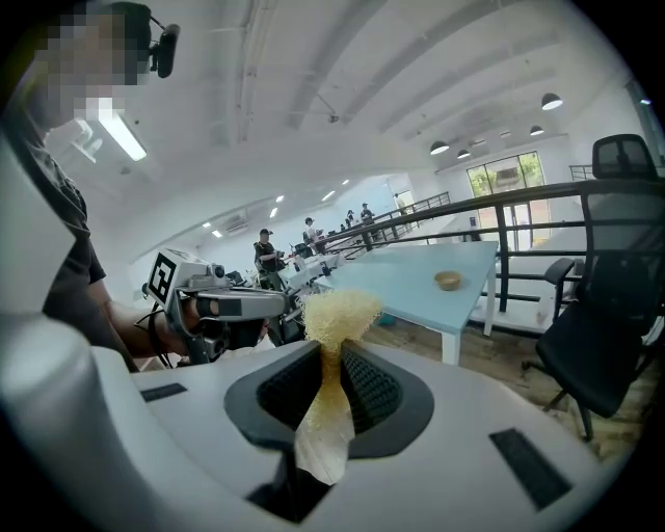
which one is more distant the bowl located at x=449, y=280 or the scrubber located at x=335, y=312 bowl
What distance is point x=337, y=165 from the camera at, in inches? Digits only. 138.8
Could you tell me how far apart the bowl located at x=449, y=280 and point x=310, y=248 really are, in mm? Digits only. 3175
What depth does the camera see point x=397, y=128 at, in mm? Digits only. 3600
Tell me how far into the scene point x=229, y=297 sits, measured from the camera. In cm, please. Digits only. 15.5
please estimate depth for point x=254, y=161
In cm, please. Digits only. 258.2
